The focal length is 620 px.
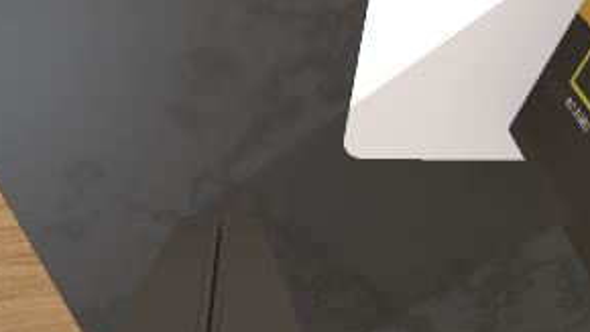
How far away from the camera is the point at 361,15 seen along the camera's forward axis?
0.560 feet

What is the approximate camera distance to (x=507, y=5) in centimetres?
17.2

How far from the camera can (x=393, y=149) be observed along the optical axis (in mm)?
207

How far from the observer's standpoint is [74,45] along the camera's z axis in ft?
0.556

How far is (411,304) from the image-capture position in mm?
271

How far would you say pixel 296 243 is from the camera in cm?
23.7

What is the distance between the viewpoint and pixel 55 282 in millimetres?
241

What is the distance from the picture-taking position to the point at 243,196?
0.712 ft
